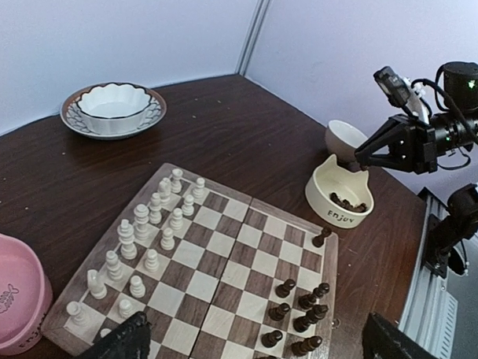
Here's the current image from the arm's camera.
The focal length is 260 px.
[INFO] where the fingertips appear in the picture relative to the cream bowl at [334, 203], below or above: below
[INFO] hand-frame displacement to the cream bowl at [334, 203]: right by 0.135 meters, down by 0.115 meters, forward by 0.342 meters
